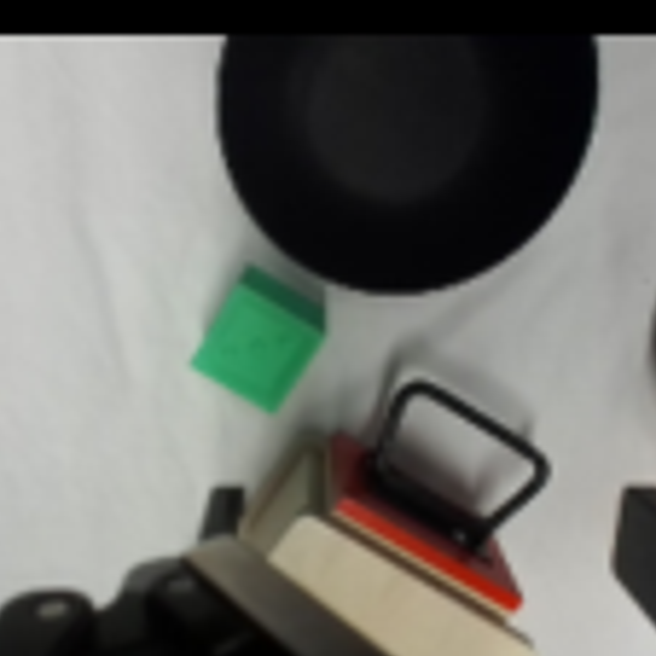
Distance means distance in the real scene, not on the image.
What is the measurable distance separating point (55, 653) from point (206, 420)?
367mm

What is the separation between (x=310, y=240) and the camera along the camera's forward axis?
383 mm

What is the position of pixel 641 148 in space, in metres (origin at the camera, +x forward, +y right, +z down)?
(0.417, 0.174, -0.099)

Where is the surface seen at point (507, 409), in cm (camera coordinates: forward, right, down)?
(45.1, 11.4, 5.3)

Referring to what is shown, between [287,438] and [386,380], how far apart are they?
74 mm

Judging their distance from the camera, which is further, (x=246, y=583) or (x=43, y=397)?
(x=43, y=397)

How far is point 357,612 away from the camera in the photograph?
1.186 feet

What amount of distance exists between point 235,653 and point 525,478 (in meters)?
0.404

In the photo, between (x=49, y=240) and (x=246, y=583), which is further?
(x=49, y=240)

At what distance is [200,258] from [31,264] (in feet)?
0.337

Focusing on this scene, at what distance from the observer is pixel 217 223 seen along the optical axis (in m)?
0.421

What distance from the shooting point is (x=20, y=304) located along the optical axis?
0.430 meters

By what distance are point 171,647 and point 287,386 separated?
0.295 meters

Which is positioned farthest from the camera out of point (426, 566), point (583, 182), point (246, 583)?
point (583, 182)

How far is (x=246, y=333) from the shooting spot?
1.262 ft

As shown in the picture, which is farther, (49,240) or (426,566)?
(49,240)

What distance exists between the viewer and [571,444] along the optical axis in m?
0.457

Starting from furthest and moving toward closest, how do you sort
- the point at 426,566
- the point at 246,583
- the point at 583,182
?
the point at 583,182, the point at 426,566, the point at 246,583

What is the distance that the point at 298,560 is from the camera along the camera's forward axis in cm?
35.4

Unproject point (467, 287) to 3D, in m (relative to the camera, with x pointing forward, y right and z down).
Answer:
(0.432, 0.083, -0.023)

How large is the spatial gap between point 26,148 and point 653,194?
1.180 ft

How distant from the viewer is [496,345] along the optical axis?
441 millimetres

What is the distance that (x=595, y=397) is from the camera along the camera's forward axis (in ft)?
1.476
